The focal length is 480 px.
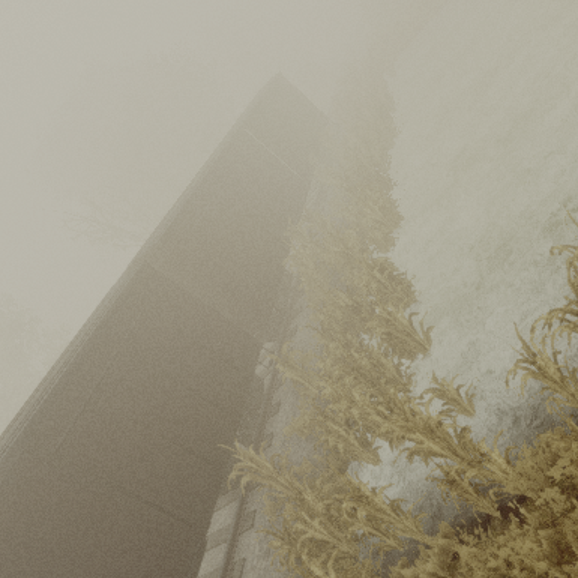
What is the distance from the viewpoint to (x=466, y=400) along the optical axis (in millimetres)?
8282

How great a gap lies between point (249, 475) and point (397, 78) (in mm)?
27337

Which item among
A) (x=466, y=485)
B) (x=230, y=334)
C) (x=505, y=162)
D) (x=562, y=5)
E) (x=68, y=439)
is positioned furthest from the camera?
(x=562, y=5)

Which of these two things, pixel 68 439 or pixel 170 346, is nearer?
pixel 68 439

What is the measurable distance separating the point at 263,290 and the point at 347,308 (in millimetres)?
3389

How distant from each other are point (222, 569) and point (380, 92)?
22593 millimetres

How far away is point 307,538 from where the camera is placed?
26.5 feet

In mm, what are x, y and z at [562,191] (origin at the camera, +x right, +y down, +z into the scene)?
(5771, -2016, 10262)

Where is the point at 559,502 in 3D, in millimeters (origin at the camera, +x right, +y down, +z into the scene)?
(3218, 2546, 5450)

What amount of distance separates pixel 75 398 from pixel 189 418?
2.31 m

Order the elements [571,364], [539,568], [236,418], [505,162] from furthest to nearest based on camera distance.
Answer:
1. [505,162]
2. [236,418]
3. [571,364]
4. [539,568]

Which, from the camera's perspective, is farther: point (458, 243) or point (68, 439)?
point (458, 243)

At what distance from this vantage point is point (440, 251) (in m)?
12.9

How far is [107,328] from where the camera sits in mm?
9978

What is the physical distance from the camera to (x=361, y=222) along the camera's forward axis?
1653 centimetres

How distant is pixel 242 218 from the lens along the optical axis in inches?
629

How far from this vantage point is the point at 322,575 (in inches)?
237

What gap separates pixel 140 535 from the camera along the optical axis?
25.5ft

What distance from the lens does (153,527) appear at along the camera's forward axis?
7991 mm

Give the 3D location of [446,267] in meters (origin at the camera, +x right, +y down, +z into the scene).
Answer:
(3.96, -0.48, 12.06)

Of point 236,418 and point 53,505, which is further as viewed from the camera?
point 236,418

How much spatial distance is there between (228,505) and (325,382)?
3888mm
